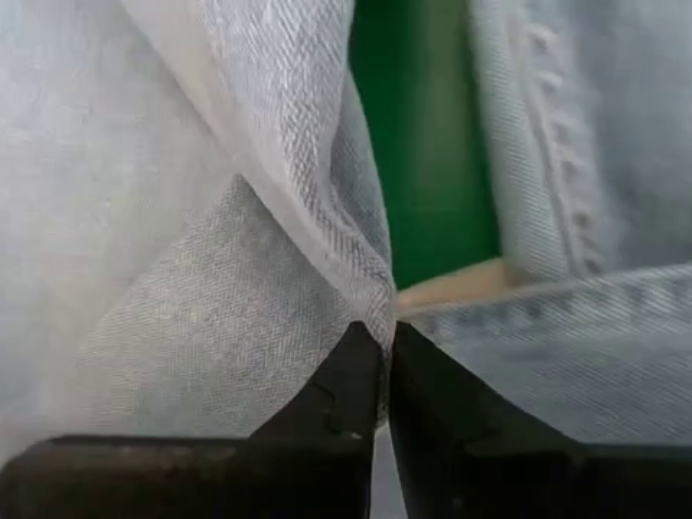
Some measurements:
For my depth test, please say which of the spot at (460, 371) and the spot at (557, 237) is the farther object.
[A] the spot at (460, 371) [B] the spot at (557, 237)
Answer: B
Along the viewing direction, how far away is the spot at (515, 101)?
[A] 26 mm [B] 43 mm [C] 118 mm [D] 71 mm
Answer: C
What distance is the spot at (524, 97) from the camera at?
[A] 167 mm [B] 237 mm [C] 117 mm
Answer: C
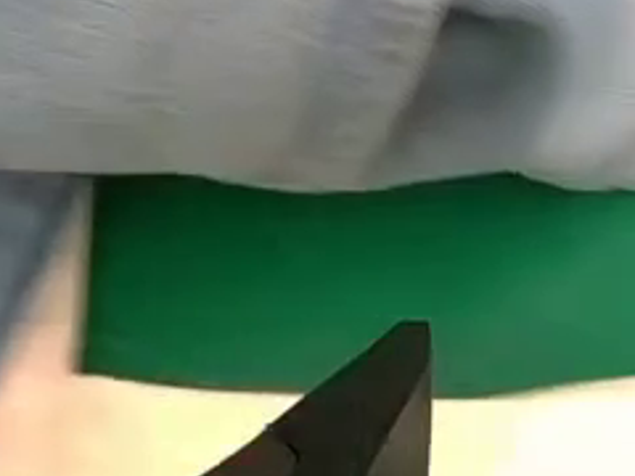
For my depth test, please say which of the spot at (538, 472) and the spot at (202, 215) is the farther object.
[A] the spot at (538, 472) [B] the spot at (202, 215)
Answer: B
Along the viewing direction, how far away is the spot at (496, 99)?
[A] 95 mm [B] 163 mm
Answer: B
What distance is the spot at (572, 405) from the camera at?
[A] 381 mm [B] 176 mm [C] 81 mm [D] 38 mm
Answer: B
